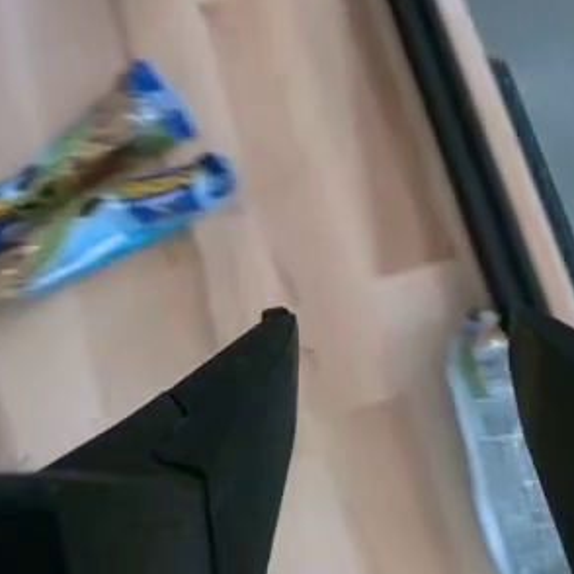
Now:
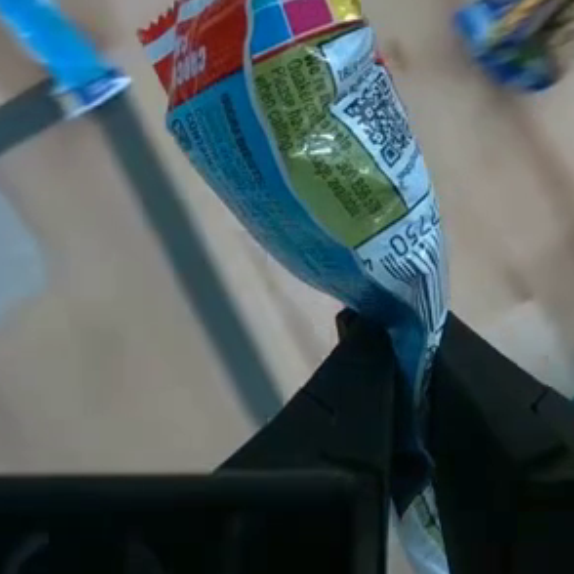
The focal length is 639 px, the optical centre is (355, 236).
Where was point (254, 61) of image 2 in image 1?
out of view
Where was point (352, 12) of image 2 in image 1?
moved
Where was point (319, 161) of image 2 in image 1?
out of view
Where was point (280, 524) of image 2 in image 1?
on the gripper
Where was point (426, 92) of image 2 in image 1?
out of view
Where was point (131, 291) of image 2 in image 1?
out of view
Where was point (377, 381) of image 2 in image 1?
on the gripper
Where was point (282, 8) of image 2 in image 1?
out of view
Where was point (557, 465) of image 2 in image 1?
on the gripper
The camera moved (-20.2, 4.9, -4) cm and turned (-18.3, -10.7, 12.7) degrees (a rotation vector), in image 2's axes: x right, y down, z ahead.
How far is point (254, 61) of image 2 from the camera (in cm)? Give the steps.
In image 1: out of view, so can't triangulate
Depth ≈ 8.0 cm
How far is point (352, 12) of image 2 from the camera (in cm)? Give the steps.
In image 1: it moved, so can't triangulate
Depth ≈ 8.2 cm
